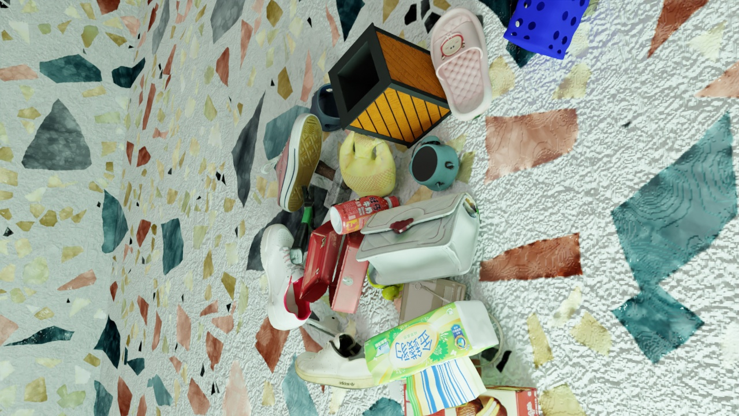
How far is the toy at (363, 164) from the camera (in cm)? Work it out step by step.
Edge pixels: (358, 133), (359, 196)
Actual span parallel to the image plane ≈ 13.2 cm
Span in pixels = √((359 − 358)² + (196 − 133)²) = 63 px
Focal length ≈ 530 px
Distance = focal length × actual span ÷ span in pixels = 530 × 13.2 ÷ 63 = 111.0 cm
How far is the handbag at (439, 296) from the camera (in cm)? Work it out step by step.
Edge pixels: (402, 286), (504, 344)
Actual span parallel to the image plane ≈ 20.2 cm
Span in pixels = √((504 − 402)² + (344 − 286)²) = 117 px
Distance = focal length × actual span ÷ span in pixels = 530 × 20.2 ÷ 117 = 91.5 cm
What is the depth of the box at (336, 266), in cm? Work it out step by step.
Edge pixels: (357, 231), (337, 311)
Actual span parallel to the image plane ≈ 17.2 cm
Span in pixels = √((357 − 337)² + (311 − 231)²) = 82 px
Distance = focal length × actual span ÷ span in pixels = 530 × 17.2 ÷ 82 = 111.2 cm
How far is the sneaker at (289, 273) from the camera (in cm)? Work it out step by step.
Edge pixels: (271, 224), (291, 329)
Actual span parallel to the image plane ≈ 23.3 cm
Span in pixels = √((291 − 271)² + (329 − 224)²) = 107 px
Distance = focal length × actual span ÷ span in pixels = 530 × 23.3 ÷ 107 = 115.4 cm
